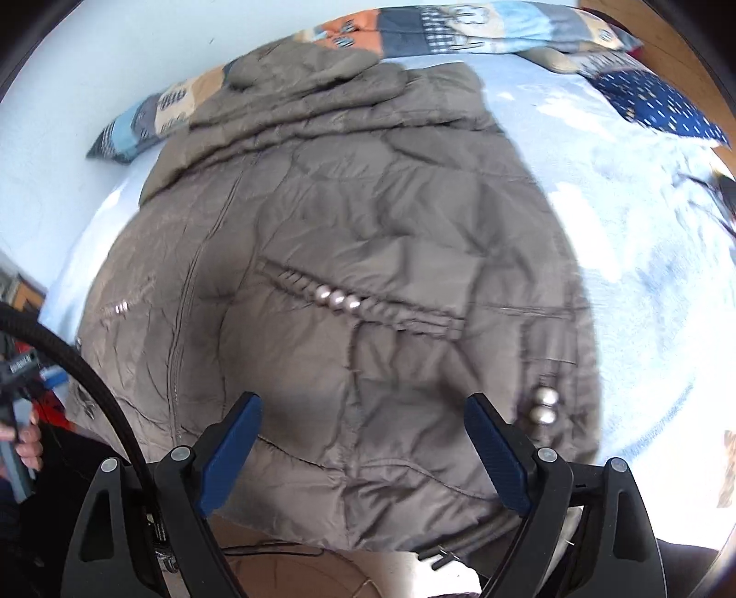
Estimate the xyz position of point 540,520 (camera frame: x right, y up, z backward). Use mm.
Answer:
(41, -47, -42)

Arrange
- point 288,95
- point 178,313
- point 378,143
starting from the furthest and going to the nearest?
point 288,95
point 378,143
point 178,313

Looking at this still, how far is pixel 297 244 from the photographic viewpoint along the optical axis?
190 millimetres

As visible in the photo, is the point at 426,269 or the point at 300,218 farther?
the point at 300,218

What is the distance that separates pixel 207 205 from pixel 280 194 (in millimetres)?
107

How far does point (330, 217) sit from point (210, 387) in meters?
0.15

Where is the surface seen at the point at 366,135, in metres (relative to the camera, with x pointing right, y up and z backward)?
(0.003, 0.183, -0.243)

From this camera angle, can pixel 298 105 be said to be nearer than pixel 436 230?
No

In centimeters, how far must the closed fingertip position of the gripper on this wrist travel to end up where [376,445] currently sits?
2.9

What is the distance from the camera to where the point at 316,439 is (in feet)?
0.46

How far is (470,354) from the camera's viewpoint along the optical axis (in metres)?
0.14

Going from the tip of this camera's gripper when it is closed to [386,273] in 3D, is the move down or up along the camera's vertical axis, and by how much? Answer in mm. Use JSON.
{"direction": "up", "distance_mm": 62}

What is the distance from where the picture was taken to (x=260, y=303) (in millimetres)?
180

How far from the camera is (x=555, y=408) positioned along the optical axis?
118 mm

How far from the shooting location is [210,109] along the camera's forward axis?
302mm

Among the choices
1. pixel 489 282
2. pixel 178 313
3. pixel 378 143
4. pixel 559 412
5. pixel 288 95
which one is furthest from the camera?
pixel 288 95

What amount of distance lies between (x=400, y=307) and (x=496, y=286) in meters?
0.06

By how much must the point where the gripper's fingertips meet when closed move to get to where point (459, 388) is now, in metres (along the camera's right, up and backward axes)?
(0.047, 0.000, -0.004)

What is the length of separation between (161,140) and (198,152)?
2.450 feet

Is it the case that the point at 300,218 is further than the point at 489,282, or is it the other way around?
the point at 300,218

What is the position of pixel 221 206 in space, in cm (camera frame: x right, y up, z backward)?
(-14.8, 11.5, -25.2)

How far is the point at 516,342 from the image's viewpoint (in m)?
0.14

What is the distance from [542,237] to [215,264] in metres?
0.25

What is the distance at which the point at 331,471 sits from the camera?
0.433 feet

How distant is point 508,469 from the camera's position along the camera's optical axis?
6.7 cm

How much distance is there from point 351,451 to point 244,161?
13.44 inches

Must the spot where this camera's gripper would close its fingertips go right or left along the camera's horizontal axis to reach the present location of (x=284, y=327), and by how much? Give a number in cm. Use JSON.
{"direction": "left", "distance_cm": 4.9}
